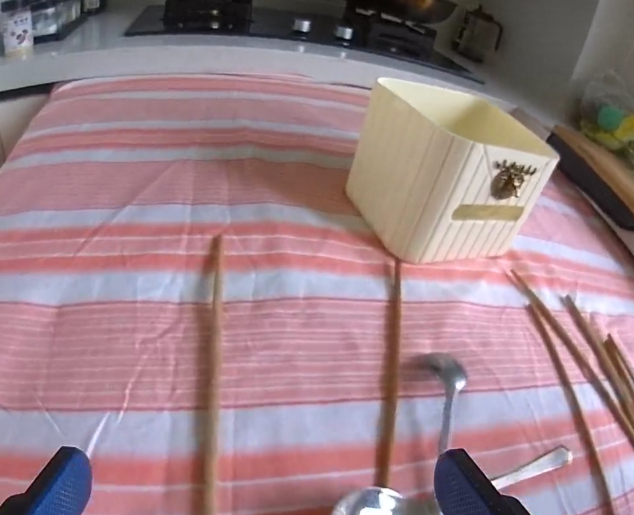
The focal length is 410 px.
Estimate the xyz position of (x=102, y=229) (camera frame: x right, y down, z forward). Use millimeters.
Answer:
(-172, -28, 302)

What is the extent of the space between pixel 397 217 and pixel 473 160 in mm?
85

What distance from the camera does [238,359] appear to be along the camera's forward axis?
0.806 feet

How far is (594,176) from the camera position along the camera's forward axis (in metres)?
0.608

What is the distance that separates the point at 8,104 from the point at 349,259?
0.650 m

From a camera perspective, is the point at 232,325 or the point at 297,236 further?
the point at 297,236

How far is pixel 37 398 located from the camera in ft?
0.621

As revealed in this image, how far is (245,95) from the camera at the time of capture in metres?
0.571

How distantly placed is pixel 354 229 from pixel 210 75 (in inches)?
16.39

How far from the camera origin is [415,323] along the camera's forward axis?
0.999 ft

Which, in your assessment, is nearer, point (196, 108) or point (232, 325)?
point (232, 325)

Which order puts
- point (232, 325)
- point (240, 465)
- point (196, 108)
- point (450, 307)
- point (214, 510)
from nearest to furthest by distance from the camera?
point (214, 510) < point (240, 465) < point (232, 325) < point (450, 307) < point (196, 108)

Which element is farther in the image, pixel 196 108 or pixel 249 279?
pixel 196 108

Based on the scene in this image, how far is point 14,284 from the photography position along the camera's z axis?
24.3cm

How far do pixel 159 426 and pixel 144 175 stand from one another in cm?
25.5

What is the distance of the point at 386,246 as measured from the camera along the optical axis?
36.4cm

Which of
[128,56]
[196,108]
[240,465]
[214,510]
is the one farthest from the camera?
[128,56]

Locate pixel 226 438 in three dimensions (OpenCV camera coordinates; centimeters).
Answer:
(-4.9, 9.9, 20.6)

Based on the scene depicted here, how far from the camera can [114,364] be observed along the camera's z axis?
0.220 m

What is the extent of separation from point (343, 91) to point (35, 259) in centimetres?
55.9

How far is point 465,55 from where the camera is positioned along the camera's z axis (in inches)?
45.77

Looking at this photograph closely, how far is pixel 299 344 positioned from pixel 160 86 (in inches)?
19.16

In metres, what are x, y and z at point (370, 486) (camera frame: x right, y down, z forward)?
(0.033, 0.126, 0.203)
